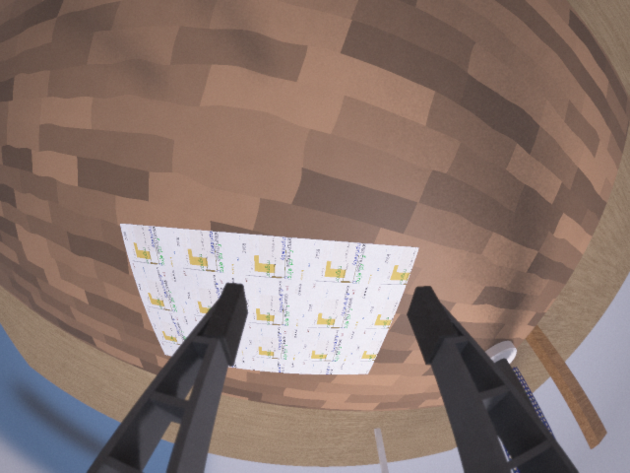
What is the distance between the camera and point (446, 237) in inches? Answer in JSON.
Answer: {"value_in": 8.8}
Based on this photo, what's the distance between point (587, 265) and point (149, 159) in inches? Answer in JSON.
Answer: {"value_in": 107.1}
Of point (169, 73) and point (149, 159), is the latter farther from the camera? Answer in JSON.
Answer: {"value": true}
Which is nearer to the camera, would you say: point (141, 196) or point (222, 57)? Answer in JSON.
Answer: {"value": "point (222, 57)"}
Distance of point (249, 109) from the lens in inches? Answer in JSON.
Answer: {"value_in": 6.6}
